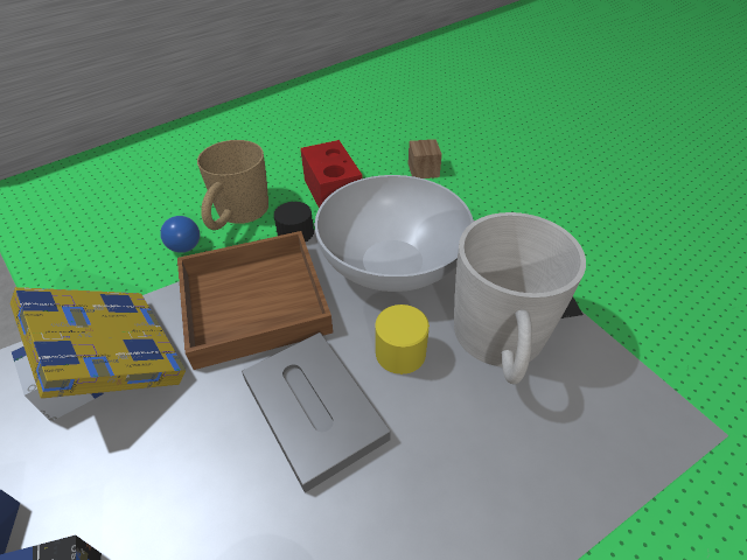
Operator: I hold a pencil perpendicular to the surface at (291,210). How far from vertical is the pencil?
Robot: 0°
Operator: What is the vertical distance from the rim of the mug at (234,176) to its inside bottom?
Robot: 0.068 meters
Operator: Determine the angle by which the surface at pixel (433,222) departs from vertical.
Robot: 46°
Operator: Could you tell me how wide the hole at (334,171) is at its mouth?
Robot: 0.025 meters
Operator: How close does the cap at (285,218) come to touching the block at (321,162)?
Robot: 0.020 meters
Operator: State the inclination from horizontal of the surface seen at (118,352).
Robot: 37°
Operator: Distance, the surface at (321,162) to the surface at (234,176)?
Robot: 0.106 meters
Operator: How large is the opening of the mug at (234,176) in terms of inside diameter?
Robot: 0.069 meters
